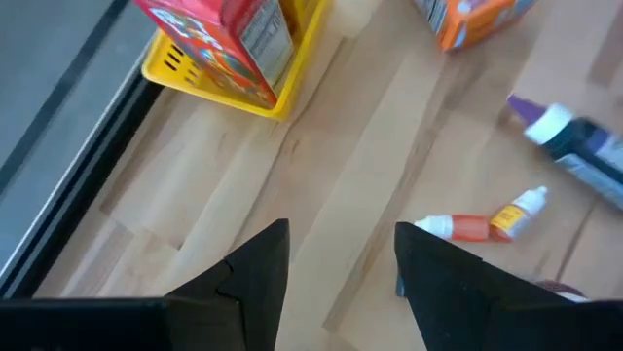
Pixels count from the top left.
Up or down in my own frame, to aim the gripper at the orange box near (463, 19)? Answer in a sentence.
To aim directly at the orange box near (463, 19), the end effector must shift, in its own frame, up.
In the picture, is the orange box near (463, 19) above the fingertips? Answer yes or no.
Yes.
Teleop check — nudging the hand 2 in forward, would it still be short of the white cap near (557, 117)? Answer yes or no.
yes
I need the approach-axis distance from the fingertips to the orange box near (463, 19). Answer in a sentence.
The remaining forward travel before the fingers are even with the orange box near (463, 19) is 15.4 cm.
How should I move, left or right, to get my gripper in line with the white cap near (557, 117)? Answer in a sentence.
The white cap near (557, 117) lies to the gripper's right.
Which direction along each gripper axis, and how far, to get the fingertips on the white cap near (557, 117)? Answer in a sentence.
The fingertips will meet the white cap near (557, 117) after a gripper-frame move of 15.7 cm right, 2.1 cm up and 12.1 cm forward.
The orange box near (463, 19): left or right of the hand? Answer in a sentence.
Relative to the gripper, the orange box near (463, 19) is on the right.
